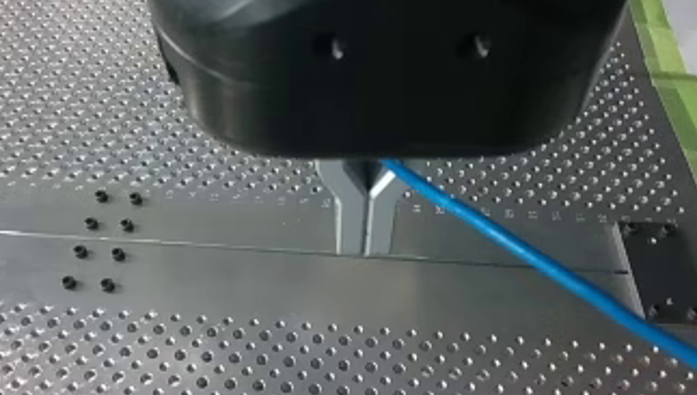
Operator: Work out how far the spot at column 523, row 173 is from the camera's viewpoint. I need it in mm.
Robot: approx. 613 millimetres
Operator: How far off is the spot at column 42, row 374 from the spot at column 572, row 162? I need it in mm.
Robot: approx. 486 millimetres
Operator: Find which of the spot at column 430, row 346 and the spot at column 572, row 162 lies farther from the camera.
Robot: the spot at column 572, row 162
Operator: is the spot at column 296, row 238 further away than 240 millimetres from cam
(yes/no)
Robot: yes
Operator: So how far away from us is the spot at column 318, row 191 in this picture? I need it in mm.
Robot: approx. 586 millimetres
